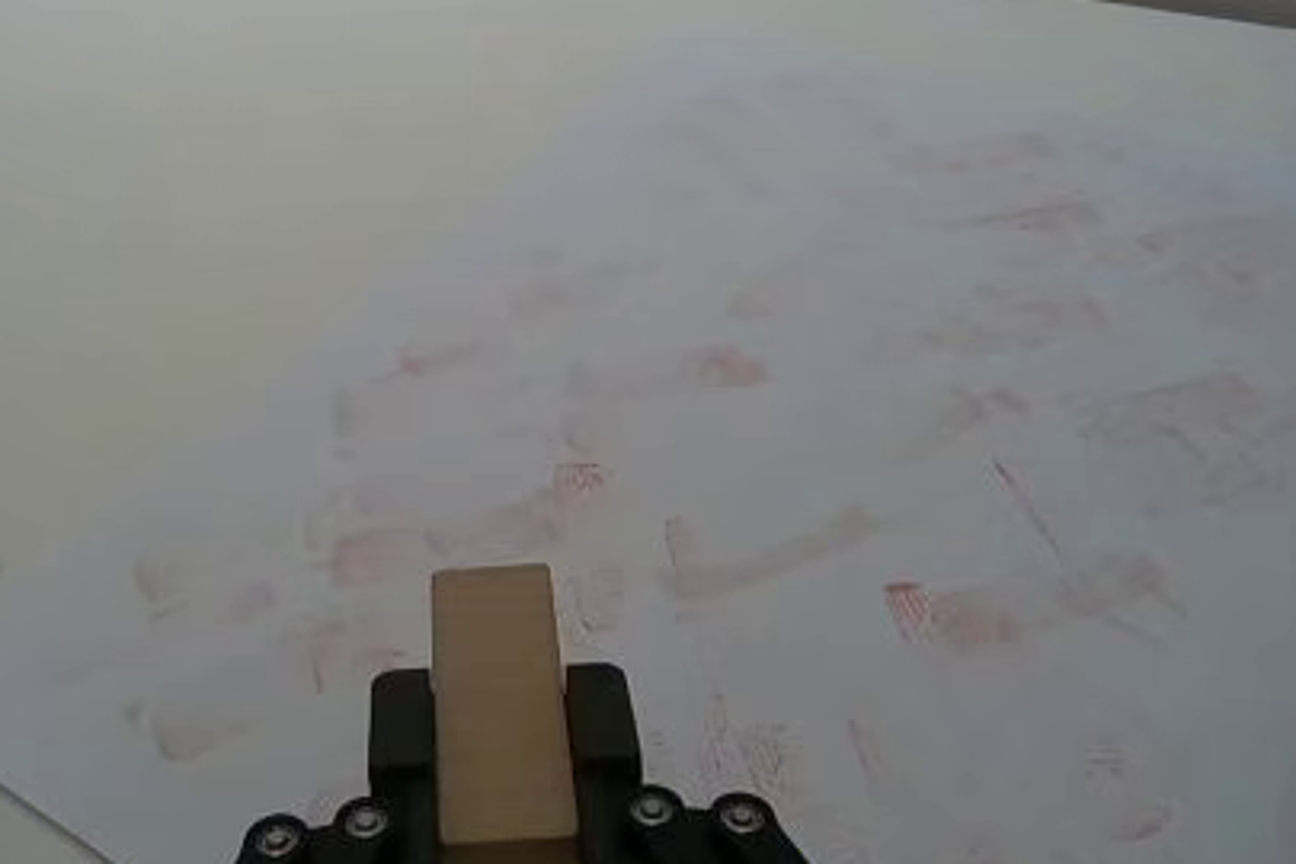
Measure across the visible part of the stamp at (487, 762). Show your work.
True span ≈ 1.8 cm
Endpoints: (433, 765), (570, 758)
Span in the image = √((570 − 433)² + (765 − 758)²) = 137 px
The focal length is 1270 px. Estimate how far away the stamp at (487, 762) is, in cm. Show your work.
Depth = focal length × true span ÷ span in the image = 1270 × 1.8 ÷ 137 = 16.7 cm
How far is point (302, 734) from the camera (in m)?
0.205
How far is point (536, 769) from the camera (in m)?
0.161
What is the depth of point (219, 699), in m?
0.211
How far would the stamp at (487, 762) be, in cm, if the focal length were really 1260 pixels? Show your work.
Depth = focal length × true span ÷ span in the image = 1260 × 1.8 ÷ 137 = 16.6 cm
